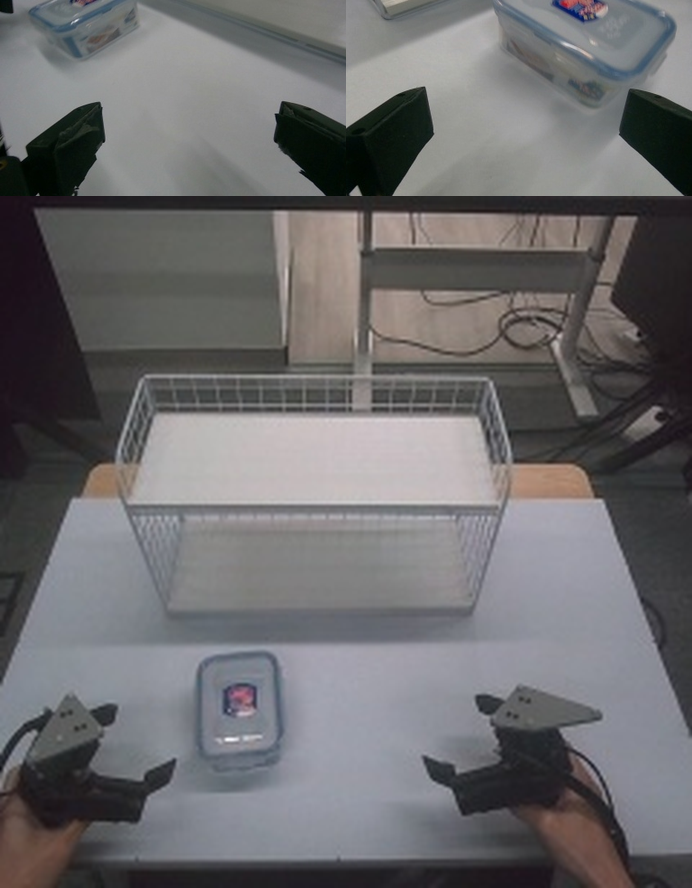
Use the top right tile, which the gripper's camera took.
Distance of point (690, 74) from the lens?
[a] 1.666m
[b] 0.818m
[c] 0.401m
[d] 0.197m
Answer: [d] 0.197m
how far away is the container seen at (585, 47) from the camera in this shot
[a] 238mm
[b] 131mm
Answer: [b] 131mm
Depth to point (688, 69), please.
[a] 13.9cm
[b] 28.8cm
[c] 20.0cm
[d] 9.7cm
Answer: [c] 20.0cm
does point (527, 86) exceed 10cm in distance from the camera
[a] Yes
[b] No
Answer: [a] Yes
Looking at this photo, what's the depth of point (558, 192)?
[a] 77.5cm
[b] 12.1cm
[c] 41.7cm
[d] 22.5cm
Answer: [b] 12.1cm
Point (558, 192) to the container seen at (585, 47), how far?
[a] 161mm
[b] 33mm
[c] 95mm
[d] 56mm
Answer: [c] 95mm
